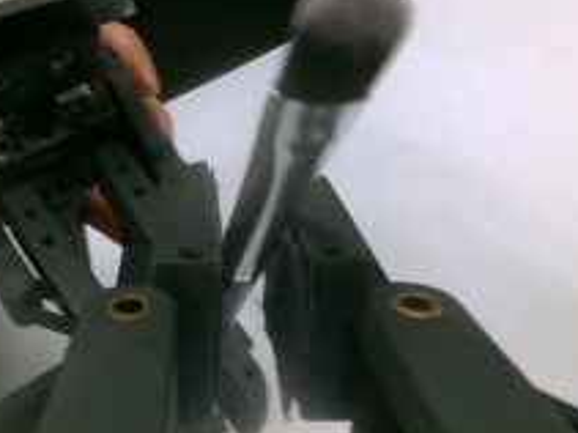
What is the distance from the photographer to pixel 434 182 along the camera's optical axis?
34.4cm

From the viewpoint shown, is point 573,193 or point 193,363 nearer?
point 193,363

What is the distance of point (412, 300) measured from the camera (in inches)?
2.91

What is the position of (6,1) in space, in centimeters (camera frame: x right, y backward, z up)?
(-6.7, -13.0, 5.1)

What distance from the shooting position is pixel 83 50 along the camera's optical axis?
0.536 ft

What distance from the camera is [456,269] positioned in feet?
0.965

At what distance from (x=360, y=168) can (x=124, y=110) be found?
8.31 inches

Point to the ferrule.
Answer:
[280, 179]

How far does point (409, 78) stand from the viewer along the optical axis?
0.433 m

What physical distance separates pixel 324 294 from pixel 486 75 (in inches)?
14.40

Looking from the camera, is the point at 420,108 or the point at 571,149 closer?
the point at 571,149

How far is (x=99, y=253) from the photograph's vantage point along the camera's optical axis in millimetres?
374

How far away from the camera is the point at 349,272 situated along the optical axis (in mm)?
77

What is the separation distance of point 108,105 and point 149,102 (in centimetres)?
2.0

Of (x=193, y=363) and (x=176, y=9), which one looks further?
(x=176, y=9)

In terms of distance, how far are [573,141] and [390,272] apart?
0.125 meters

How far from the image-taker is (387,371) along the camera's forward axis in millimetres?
65

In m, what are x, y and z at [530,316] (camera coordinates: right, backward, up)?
(0.096, -0.265, -0.040)
